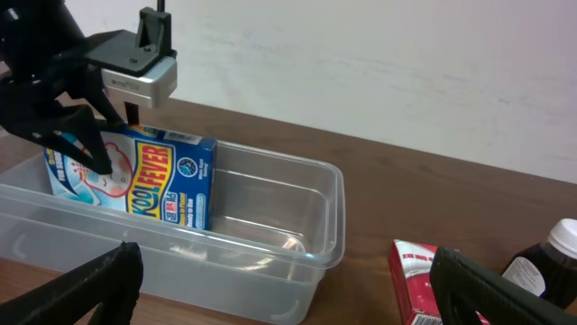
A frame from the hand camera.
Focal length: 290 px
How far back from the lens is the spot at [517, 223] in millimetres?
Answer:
430
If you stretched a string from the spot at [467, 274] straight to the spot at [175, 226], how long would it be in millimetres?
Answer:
185
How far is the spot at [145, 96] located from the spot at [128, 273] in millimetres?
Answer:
170
